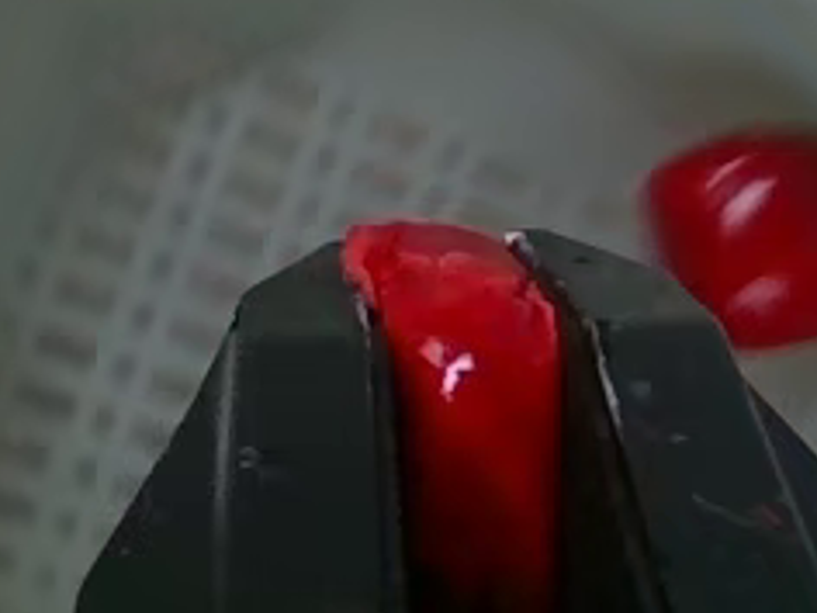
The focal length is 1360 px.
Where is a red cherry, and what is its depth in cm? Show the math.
Position in the image: (770, 223)
Opposite edges: (737, 132), (805, 336)
Size in pixels = √((805 - 737)² + (336 - 132)²) = 215 px
Physical size ≈ 2.6 cm
Distance = focal length × physical size / size in pixels = 1360 × 2.6 / 215 = 16.4 cm
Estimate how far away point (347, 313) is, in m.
0.076
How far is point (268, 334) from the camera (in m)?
0.074
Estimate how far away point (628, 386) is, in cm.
6.9
